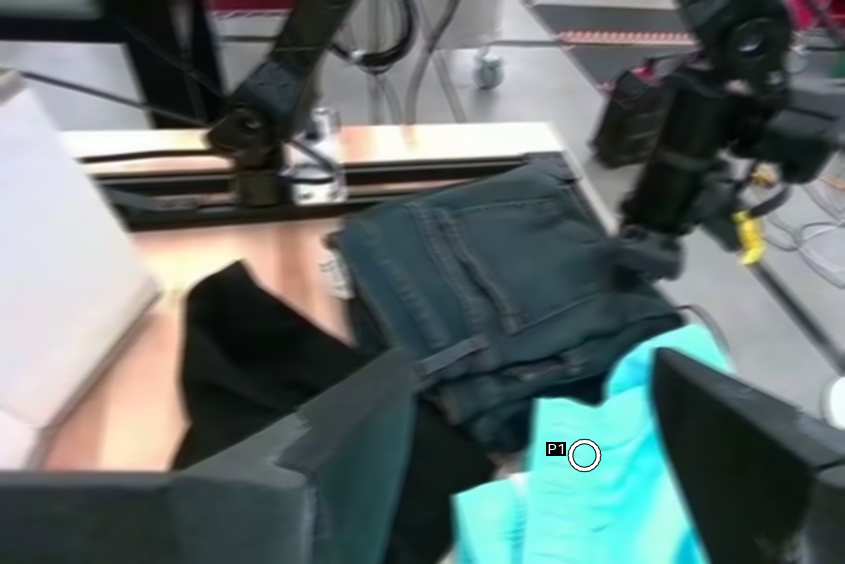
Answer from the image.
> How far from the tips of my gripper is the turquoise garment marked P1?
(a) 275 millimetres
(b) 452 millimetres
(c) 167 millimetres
(a)
